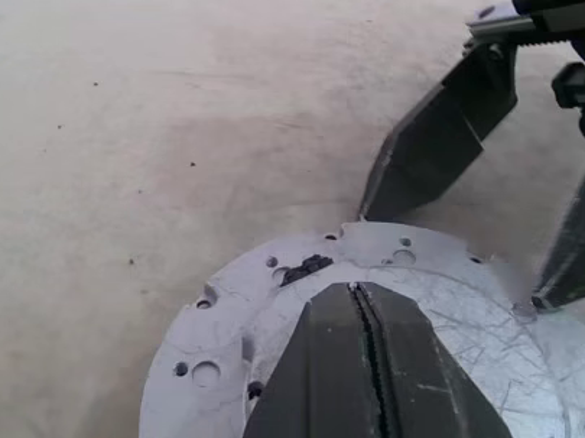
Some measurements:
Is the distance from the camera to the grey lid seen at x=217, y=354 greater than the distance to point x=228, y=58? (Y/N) N
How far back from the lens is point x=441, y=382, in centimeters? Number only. 6.6
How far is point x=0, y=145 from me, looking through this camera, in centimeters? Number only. 19.9
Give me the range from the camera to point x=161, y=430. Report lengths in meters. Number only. 0.099
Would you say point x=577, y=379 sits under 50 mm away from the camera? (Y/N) N
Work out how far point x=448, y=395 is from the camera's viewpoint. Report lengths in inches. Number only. 2.5
